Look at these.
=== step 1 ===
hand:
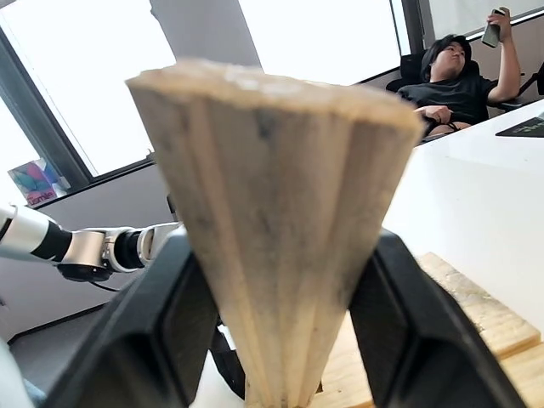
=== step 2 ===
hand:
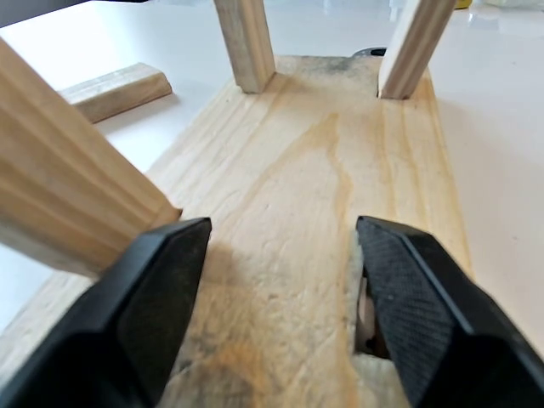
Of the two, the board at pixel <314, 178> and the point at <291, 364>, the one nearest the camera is the point at <291, 364>.
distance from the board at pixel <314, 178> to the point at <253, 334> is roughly 0.072 m
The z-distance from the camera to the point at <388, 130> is 0.139 m.
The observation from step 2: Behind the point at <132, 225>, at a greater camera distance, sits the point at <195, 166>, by 0.040 m.
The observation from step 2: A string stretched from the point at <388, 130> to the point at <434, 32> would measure 0.054 m.
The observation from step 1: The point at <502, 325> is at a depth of 0.202 m.
